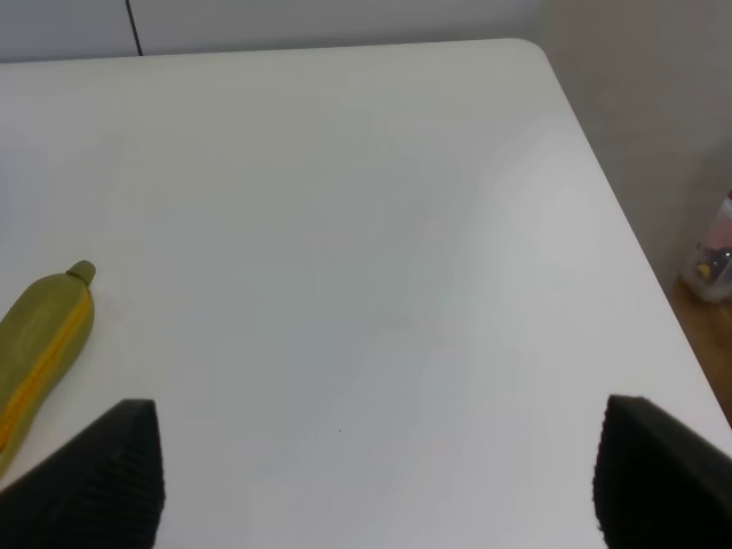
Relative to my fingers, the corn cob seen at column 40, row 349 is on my left.
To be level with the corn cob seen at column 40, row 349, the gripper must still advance 28 cm.
